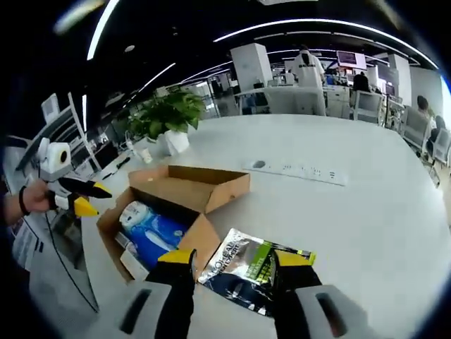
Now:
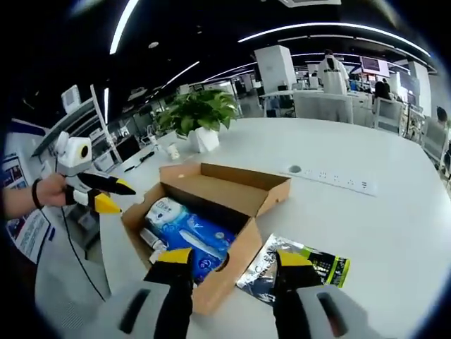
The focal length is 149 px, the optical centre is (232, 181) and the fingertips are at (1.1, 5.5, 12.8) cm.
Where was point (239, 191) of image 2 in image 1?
[194, 189]
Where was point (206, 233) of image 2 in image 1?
[167, 232]
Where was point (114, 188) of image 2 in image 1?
[92, 192]
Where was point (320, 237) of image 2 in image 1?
[281, 230]
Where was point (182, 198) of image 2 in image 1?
[148, 200]
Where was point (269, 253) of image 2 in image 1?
[228, 249]
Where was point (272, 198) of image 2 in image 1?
[223, 194]
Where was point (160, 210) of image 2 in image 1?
[129, 213]
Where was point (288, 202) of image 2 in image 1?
[248, 197]
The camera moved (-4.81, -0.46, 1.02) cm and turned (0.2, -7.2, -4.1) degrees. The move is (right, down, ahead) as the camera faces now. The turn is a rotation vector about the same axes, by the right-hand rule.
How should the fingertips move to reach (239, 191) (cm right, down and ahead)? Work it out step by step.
In image 1: (194, 189)
Lens distortion: too large to triangulate
Depth by eye ≈ 32.2 cm
Right of the camera = (x − centre x) × depth ÷ focal length = (239 − 232) × 32.2 ÷ 149 = 1.5 cm
Down from the camera = (y − centre y) × depth ÷ focal length = (191 − 181) × 32.2 ÷ 149 = 2.2 cm
Offset = (right, down, depth) − fingertips = (1.5, 2.2, 32.2) − (1.1, 5.5, 12.8) = (0.4, -3.3, 19.4) cm
Between the fingers? no
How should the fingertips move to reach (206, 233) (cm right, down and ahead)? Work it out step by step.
In image 1: (167, 232)
Lens distortion: too large to triangulate
Depth by eye ≈ 23.6 cm
Right of the camera ≈ -4.3 cm
Down from the camera ≈ 8.6 cm
Offset = (right, down, depth) − fingertips = (-4.3, 8.6, 23.6) − (1.1, 5.5, 12.8) = (-5.4, 3.1, 10.8) cm
Between the fingers? no
